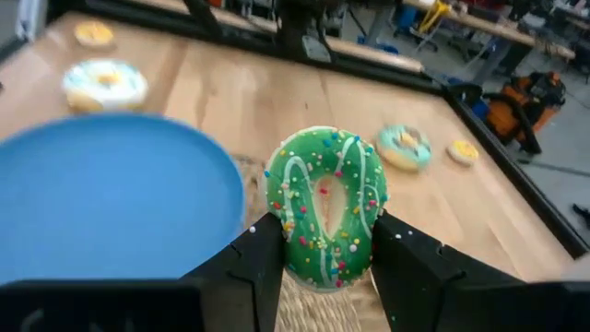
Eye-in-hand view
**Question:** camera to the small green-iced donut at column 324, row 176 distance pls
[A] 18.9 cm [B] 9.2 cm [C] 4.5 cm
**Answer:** B

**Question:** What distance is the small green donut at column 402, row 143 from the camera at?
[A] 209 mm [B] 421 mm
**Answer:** B

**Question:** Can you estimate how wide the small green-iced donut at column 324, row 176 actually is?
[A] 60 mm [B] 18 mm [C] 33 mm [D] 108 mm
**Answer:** C

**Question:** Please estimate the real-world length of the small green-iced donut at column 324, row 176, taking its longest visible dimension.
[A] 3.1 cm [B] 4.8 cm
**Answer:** B

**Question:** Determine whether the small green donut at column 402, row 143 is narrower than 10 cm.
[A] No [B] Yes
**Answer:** B

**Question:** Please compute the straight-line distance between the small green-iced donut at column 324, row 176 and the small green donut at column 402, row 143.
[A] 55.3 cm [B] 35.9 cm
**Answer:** B

